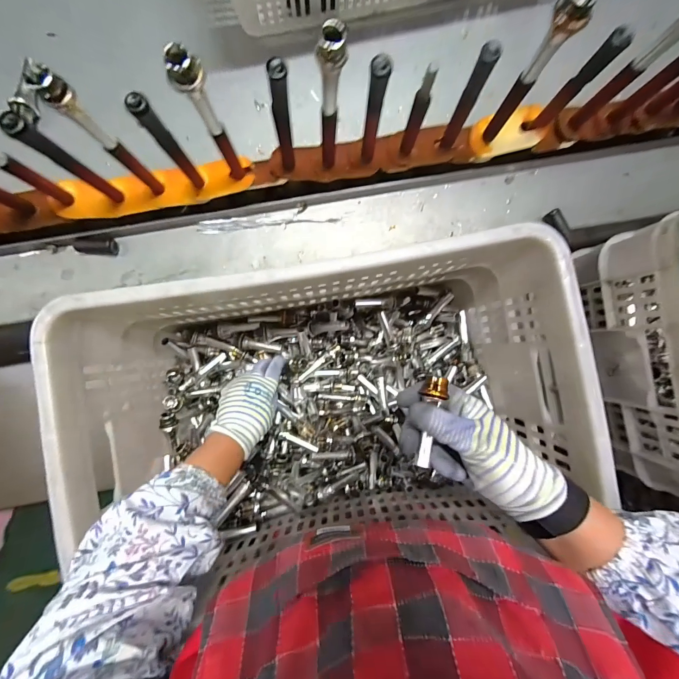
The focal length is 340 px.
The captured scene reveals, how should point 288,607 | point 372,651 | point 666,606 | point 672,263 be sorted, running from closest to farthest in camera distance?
point 372,651 → point 288,607 → point 666,606 → point 672,263

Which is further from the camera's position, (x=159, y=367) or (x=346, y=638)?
(x=159, y=367)

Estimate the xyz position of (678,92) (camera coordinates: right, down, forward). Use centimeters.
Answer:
(42.1, -30.7, 41.7)

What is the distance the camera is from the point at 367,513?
1.462 feet

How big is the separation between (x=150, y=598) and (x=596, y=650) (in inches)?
12.17

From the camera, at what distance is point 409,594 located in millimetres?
190

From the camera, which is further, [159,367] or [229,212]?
[159,367]

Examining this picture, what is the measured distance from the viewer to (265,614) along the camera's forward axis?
0.671 ft

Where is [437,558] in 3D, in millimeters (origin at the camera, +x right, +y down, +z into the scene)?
(62, 138, 211)

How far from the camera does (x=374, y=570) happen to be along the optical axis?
21.0 cm

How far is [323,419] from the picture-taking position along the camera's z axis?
21.69 inches

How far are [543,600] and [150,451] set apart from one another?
45.8 centimetres

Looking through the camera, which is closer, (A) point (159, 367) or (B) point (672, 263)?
(B) point (672, 263)

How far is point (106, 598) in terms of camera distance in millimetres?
259

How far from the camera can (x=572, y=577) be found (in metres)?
0.233

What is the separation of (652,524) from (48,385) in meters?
0.553

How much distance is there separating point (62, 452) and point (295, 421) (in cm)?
27.3

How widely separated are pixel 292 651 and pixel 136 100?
39.5 centimetres

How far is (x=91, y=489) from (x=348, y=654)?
12.12 inches

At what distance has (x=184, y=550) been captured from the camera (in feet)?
1.008

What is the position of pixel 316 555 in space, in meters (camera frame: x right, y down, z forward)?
(-0.016, 0.148, 0.230)

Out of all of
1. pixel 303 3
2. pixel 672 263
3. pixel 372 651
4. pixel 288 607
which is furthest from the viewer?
pixel 303 3

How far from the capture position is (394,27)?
1.535 ft
